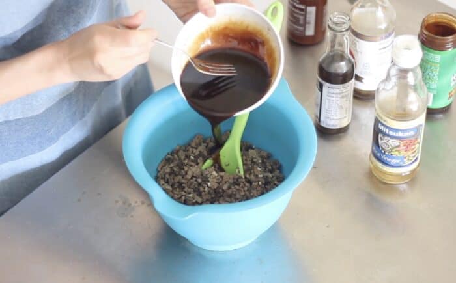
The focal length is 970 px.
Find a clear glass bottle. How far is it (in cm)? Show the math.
Pixel: (400, 116)
Edge pixels: (392, 182), (409, 35)
Size in the image = √((409 - 392)² + (182 - 35)²) = 148 px
Real size ≈ 17.9 cm
Depth = focal length · real size / size in the image = 970 · 17.9 / 148 = 117.3 cm
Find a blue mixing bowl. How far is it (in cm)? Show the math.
Pixel: (260, 131)
Edge pixels: (126, 160), (311, 166)
Size in the image = √((311 - 126)² + (166 - 160)²) = 185 px
Real size ≈ 22.0 cm
Depth = focal length · real size / size in the image = 970 · 22.0 / 185 = 115.4 cm
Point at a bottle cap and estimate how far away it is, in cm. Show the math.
Pixel: (406, 51)
Edge pixels: (404, 35), (409, 67)
Size in the image = √((409 - 404)² + (67 - 35)²) = 32 px
Real size ≈ 3.8 cm
Depth = focal length · real size / size in the image = 970 · 3.8 / 32 = 115.2 cm
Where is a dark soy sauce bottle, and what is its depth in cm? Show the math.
Pixel: (335, 79)
Edge pixels: (331, 133), (340, 13)
Size in the image = √((340 - 331)² + (133 - 13)²) = 120 px
Real size ≈ 15.1 cm
Depth = focal length · real size / size in the image = 970 · 15.1 / 120 = 122.1 cm
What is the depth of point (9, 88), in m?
1.106
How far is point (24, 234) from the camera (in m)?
1.202
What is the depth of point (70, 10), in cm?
123.4
